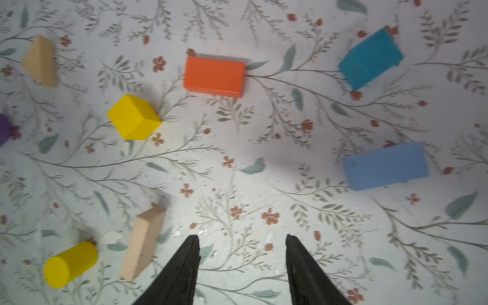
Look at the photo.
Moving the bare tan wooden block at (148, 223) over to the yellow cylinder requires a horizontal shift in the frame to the left.
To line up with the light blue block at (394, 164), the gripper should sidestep right.
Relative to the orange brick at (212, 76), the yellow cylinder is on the left in the image.
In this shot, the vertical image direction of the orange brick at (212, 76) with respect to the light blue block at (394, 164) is up.
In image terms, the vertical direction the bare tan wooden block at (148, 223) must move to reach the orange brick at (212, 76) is up.
